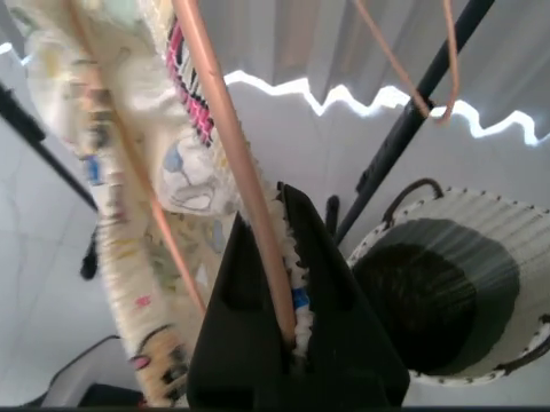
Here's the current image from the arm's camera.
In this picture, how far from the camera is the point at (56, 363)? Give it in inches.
From the viewpoint of this photo, the point at (56, 363) is 39.9in away.
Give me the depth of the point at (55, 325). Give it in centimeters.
From the lens, the point at (55, 325) is about 105.6cm away.
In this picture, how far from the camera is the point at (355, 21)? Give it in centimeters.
In camera coordinates, the point at (355, 21) has a depth of 112.6cm.
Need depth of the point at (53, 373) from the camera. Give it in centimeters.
Relative to the camera, the point at (53, 373) sits at a depth of 100.4cm.
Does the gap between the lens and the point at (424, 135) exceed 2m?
No.
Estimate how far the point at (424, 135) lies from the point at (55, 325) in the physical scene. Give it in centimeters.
The 3D distance between the point at (55, 325) and the point at (424, 135) comes to 138.2cm.
